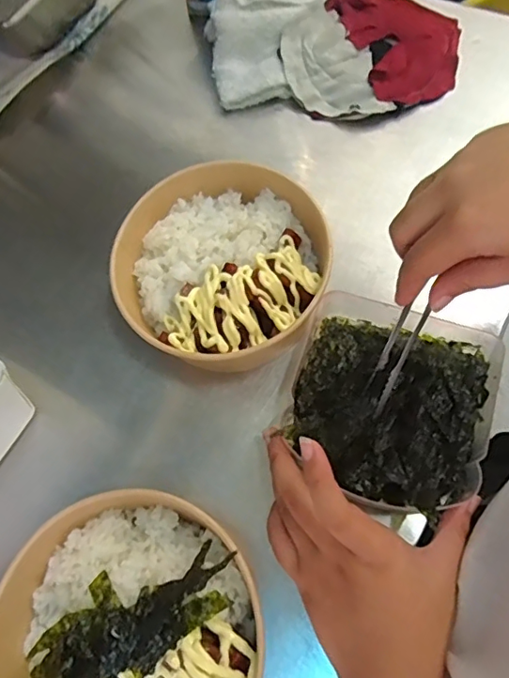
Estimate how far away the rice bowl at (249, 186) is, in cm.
36.0
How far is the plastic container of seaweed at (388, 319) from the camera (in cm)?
33.4
